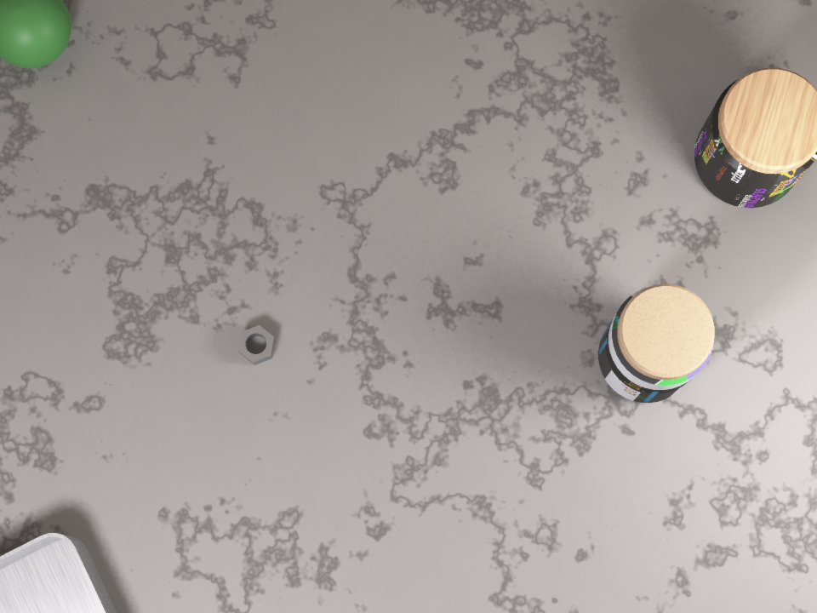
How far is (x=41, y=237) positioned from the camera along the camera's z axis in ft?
4.01

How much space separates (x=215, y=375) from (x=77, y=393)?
0.352ft

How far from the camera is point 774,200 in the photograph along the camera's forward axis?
3.968 feet

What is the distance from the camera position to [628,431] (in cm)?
118.9

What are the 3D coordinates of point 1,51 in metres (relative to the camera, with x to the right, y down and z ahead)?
(-0.317, -0.198, 1.207)

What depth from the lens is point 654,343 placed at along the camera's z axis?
1085mm

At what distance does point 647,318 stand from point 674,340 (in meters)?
0.02

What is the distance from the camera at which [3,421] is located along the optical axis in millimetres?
1195

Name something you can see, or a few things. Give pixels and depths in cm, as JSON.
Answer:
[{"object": "jar", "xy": [758, 138], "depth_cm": 112.7}, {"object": "ball", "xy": [33, 31], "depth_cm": 119.4}]

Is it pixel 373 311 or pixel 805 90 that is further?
pixel 373 311

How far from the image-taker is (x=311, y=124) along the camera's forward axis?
124.0cm

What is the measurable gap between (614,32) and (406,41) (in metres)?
0.17

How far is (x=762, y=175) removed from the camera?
1140 mm

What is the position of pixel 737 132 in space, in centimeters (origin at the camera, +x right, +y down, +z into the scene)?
(23.9, -12.7, 112.8)

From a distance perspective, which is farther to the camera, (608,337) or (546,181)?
(546,181)

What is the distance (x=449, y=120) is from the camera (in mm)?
1239
